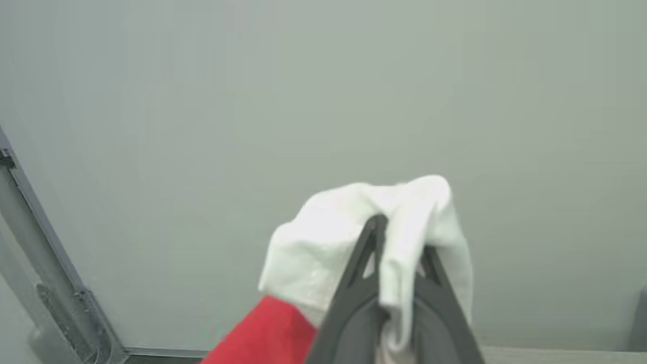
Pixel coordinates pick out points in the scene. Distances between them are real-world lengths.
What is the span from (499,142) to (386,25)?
7.67 inches

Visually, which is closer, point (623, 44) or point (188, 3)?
point (623, 44)

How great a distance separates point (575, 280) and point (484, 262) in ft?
0.429

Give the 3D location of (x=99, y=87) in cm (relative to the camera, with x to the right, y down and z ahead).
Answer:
(-31.5, -13.3, 61.6)

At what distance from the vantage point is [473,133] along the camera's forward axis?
0.477 metres

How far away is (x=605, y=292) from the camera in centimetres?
50.4

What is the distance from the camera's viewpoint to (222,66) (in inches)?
21.44

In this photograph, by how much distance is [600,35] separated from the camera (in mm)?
394

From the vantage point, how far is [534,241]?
0.507 m

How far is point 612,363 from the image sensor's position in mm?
266

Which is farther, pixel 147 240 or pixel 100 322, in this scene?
pixel 100 322

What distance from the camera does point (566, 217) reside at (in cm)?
48.1

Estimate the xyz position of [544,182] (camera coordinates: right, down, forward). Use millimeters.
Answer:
(281, -1, 472)

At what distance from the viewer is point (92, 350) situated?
78.5 cm

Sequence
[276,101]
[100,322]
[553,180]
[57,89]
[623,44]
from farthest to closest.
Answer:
[100,322] > [57,89] > [276,101] > [553,180] > [623,44]

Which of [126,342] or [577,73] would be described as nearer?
[577,73]

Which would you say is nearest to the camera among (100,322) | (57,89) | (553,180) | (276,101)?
(553,180)

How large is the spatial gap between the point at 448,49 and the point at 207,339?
0.674 metres

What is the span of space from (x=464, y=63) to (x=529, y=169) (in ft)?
0.511

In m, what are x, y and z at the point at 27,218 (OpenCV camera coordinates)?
(-0.477, 0.061, 0.700)

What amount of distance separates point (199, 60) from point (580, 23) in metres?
0.458

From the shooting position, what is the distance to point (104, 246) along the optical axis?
752mm

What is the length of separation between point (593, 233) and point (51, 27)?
78.7cm
